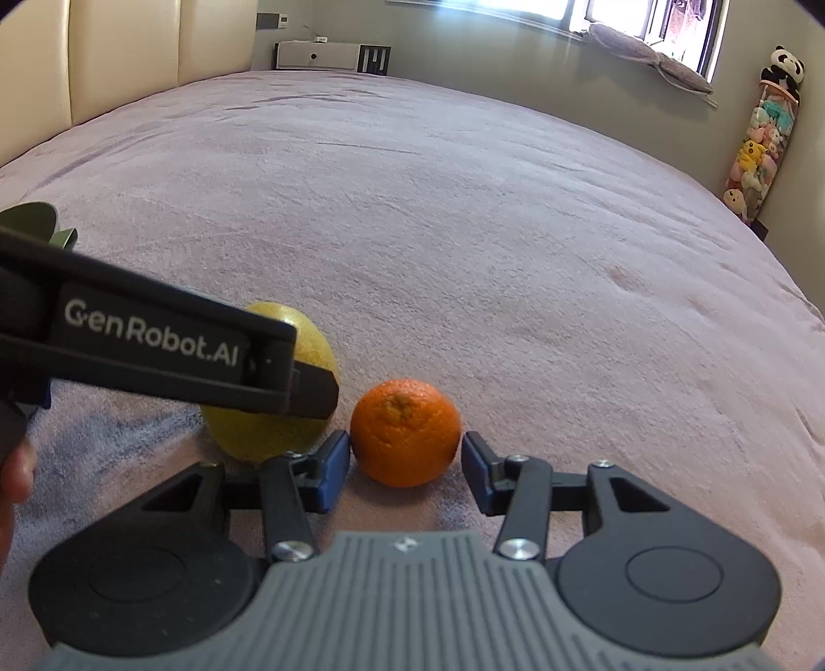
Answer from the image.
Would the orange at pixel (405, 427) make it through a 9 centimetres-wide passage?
Yes.
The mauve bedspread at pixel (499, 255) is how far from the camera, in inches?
Roughly 12.1 inches.
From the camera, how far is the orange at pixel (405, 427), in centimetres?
Roughly 12.6 centimetres.
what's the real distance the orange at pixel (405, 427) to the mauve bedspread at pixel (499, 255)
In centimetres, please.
Roughly 22.1 centimetres.
